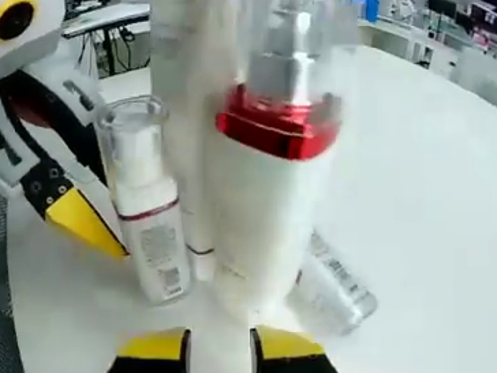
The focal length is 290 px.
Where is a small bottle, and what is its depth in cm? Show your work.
Pixel: (139, 201)
Edge pixels: (113, 207), (177, 194)
Apparent size = sqrt((177 - 113)^2 + (207 - 194)^2) = 65 px
Real size: about 2.8 cm
Depth = focal length * real size / apparent size = 290 * 2.8 / 65 = 12.5 cm
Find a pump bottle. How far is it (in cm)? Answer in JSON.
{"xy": [268, 160], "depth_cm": 8.5}
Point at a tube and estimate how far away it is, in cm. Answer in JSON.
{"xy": [186, 23], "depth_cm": 8.9}
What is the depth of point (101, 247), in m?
0.139
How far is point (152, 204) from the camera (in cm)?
11.7
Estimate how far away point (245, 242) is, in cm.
11.3
